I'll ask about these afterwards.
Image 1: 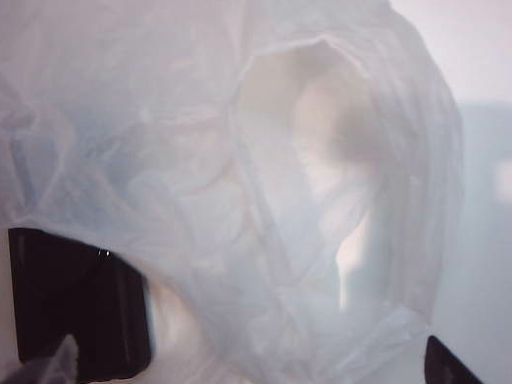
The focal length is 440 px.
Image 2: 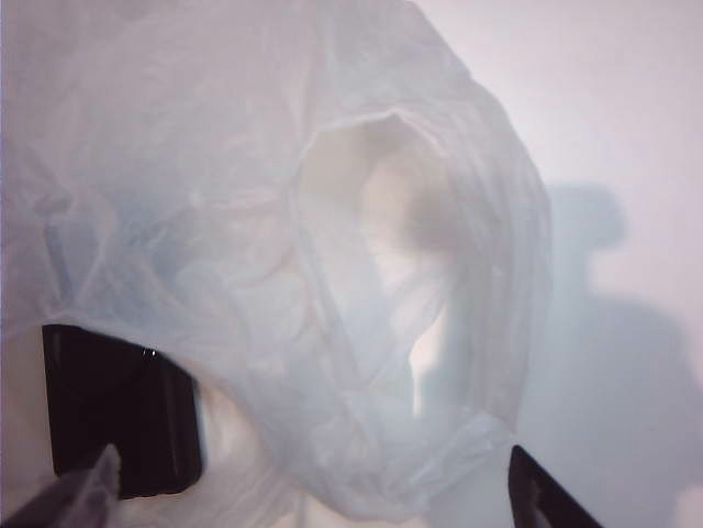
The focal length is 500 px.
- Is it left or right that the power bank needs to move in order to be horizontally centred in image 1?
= right
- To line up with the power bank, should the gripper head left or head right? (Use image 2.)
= left
